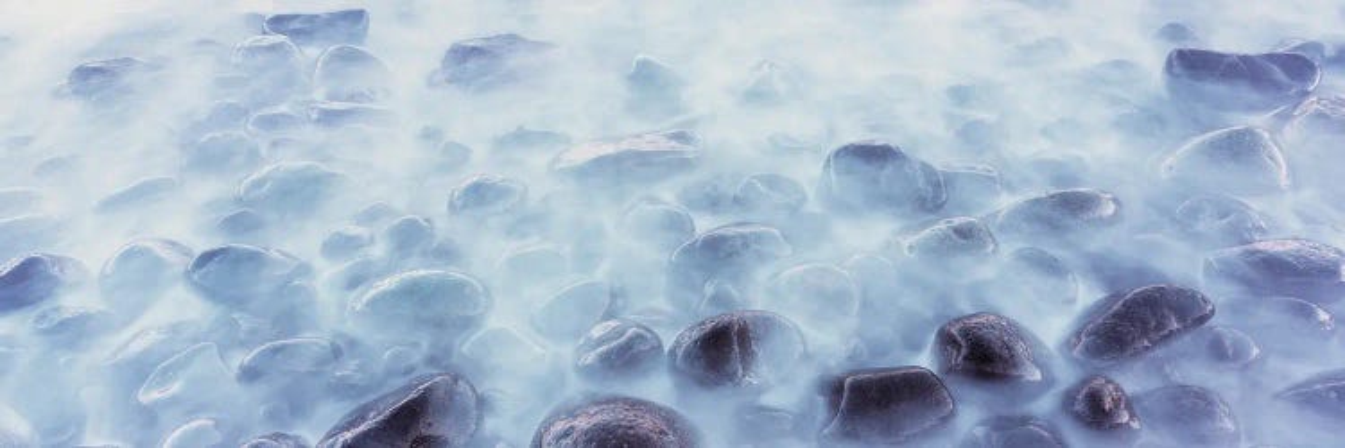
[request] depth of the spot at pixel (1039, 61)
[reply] 461.0 cm
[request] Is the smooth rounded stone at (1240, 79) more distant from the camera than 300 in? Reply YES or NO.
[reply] NO
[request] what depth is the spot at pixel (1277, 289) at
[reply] 339.1 cm
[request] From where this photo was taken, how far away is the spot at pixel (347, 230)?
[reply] 374.3 cm
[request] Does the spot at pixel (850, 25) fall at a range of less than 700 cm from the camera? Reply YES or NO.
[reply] YES
